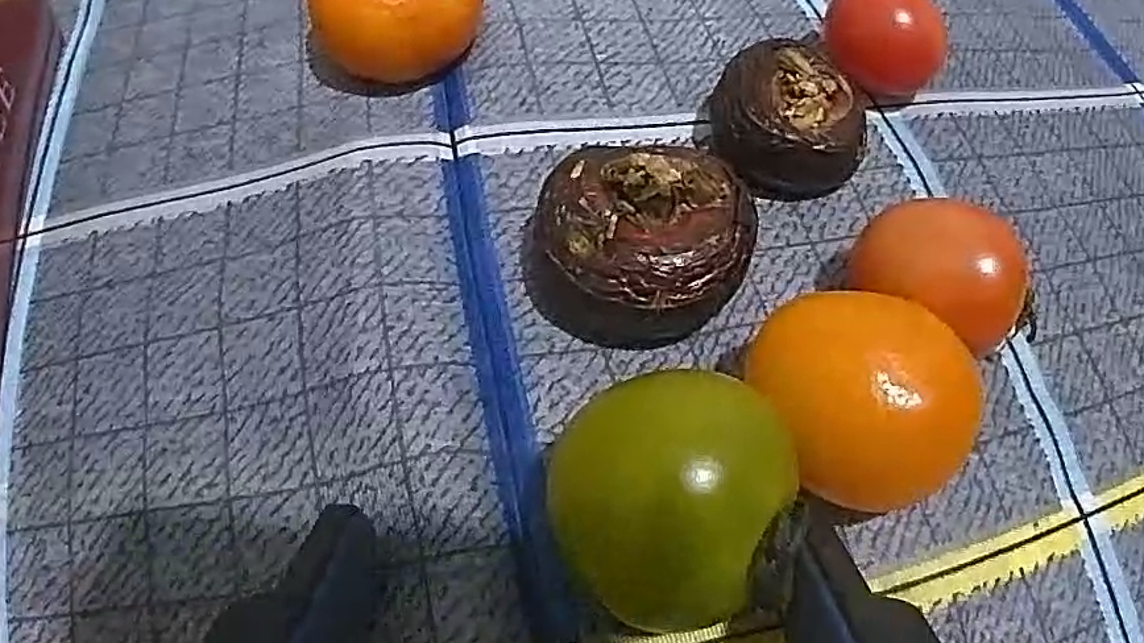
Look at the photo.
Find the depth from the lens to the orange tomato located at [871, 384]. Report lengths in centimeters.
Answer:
The distance between the lens and the orange tomato located at [871, 384] is 11.2 centimeters.
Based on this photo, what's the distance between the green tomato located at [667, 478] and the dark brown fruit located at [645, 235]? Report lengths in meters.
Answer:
Going straight from the green tomato located at [667, 478] to the dark brown fruit located at [645, 235] covers 0.049 meters.
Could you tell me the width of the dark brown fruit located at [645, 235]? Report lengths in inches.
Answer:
The width across the dark brown fruit located at [645, 235] works out to 1.6 inches.
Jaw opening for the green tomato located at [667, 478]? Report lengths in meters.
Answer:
In reality, the green tomato located at [667, 478] is 0.030 meters wide.
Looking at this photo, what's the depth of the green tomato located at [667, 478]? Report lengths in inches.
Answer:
The camera sees the green tomato located at [667, 478] at a depth of 3.9 inches.
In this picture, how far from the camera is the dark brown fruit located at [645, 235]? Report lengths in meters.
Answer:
The estimated depth of the dark brown fruit located at [645, 235] from the camera is 0.135 meters.
